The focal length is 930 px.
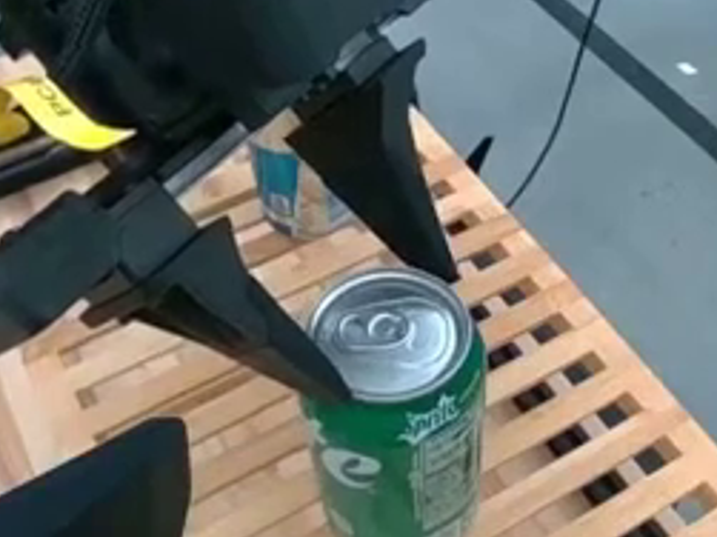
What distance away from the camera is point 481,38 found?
7.296ft

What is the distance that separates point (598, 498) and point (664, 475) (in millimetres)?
32

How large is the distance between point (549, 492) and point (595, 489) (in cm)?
3.2

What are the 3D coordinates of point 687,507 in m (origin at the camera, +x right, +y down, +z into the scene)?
(0.144, 0.104, 0.395)

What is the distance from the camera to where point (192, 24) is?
238 mm

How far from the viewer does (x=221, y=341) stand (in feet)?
0.90

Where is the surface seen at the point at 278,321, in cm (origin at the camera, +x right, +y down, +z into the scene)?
(-2.2, 1.5, 27.0)

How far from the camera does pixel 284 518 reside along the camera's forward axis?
39.8 cm

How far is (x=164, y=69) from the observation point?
253 millimetres

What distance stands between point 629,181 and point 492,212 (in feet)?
4.80

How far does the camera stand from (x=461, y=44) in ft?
7.26

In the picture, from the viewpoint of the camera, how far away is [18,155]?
78.8 centimetres

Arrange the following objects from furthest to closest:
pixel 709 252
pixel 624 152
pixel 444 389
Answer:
pixel 624 152 > pixel 709 252 > pixel 444 389

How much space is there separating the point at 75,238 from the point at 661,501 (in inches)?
10.84

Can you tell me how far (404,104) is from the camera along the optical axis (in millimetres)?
298

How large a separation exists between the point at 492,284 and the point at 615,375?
0.08m

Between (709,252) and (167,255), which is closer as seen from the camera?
(167,255)

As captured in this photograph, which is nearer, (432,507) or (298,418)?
(432,507)

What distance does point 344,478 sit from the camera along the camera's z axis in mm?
324

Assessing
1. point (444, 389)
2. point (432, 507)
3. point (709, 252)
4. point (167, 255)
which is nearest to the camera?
point (167, 255)

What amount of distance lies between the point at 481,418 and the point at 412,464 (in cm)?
2.9

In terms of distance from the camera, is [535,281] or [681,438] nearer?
[681,438]

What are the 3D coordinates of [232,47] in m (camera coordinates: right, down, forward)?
(-0.031, -0.055, 0.237)
